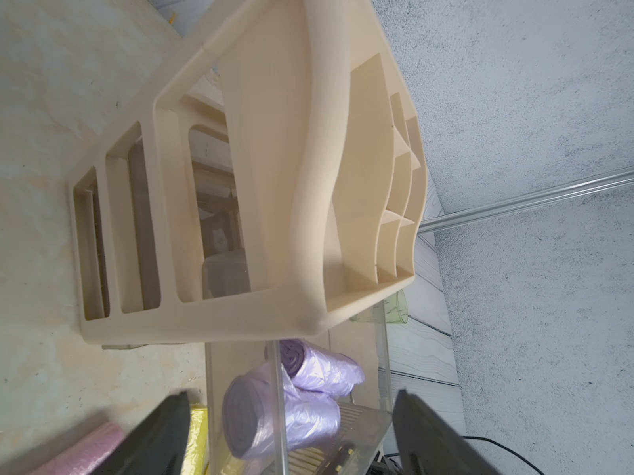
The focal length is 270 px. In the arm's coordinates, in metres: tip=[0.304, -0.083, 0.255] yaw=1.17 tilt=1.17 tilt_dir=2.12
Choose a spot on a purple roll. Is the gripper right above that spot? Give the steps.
Purple roll: at (313, 418)
Going straight down, the gripper lands at: (57, 381)
Gap right in the picture ≈ 0.106 m
Gap up in the picture ≈ -0.022 m
Picture right, in the arm's axes = (cos(yaw), sin(yaw)) = (cos(1.17), sin(1.17)) = (0.390, 0.921)
Picture up, in the arm's axes = (-sin(yaw), cos(yaw)) = (-0.921, 0.390)
Move = gap right × picture right + gap up × picture up = 0.106 × (0.390, 0.921) + (-0.022) × (-0.921, 0.390) = (0.062, 0.089) m
New position = tip + move = (0.304, -0.083) + (0.062, 0.089) = (0.366, 0.006) m
Distance to move = √(0.062² + 0.089²) = 0.108 m
Lined up (within 0.02 m)? 0.108 ≥ 0.02, so no
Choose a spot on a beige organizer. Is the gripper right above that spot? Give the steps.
Beige organizer: at (316, 121)
Going straight down, the gripper lands at: (57, 381)
Gap right in the picture ≈ -0.017 m (as if seen from straight overhead; perspective puts the point's pixel right of the landing spot)
Gap up in the picture ≈ 0.092 m
Picture right, in the arm's axes = (cos(yaw), sin(yaw)) = (cos(1.17), sin(1.17)) = (0.390, 0.921)
Picture up, in the arm's axes = (-sin(yaw), cos(yaw)) = (-0.921, 0.390)
Move = gap right × picture right + gap up × picture up = -0.017 × (0.390, 0.921) + 0.092 × (-0.921, 0.390) = (-0.091, 0.020) m
New position = tip + move = (0.304, -0.083) + (-0.091, 0.020) = (0.213, -0.063) m
Distance to move = √((-0.091)² + 0.020²) = 0.093 m
Lined up (within 0.02 m)? 0.093 ≥ 0.02, so no
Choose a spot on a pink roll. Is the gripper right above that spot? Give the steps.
Pink roll: at (97, 451)
Going straight down, the gripper lands at: (57, 381)
Gap right in the picture ≈ 0.032 m
Gap up in the picture ≈ -0.050 m
Picture right, in the arm's axes = (cos(yaw), sin(yaw)) = (cos(1.17), sin(1.17)) = (0.390, 0.921)
Picture up, in the arm's axes = (-sin(yaw), cos(yaw)) = (-0.921, 0.390)
Move = gap right × picture right + gap up × picture up = 0.032 × (0.390, 0.921) + (-0.050) × (-0.921, 0.390) = (0.059, 0.010) m
New position = tip + move = (0.304, -0.083) + (0.059, 0.010) = (0.363, -0.073) m
Distance to move = √(0.059² + 0.010²) = 0.060 m
Lined up (within 0.02 m)? 0.060 ≥ 0.02, so no
